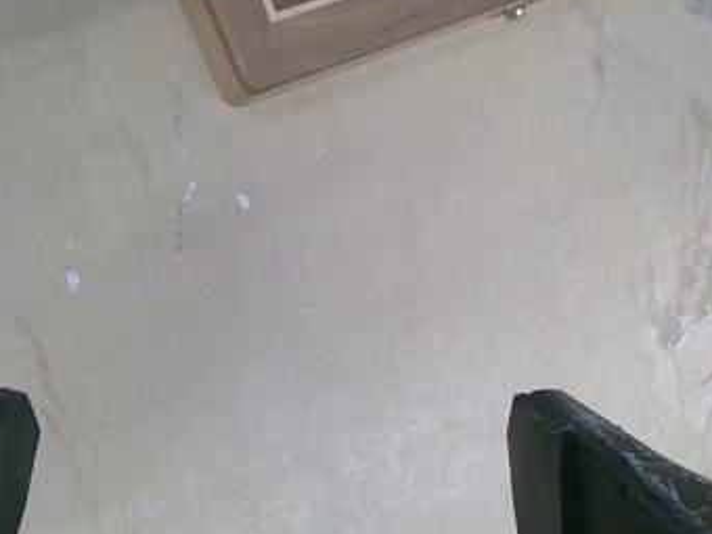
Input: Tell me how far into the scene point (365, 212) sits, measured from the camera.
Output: Looks like 37 centimeters.
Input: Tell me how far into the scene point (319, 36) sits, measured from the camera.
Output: Looks like 34 centimeters.
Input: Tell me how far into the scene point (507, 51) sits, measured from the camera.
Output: Looks like 40 centimeters.
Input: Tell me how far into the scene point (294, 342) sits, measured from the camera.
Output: Looks like 35 centimeters.
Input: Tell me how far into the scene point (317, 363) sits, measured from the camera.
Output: Looks like 36 centimeters.
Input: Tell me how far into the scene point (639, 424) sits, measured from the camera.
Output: Looks like 42 centimeters.
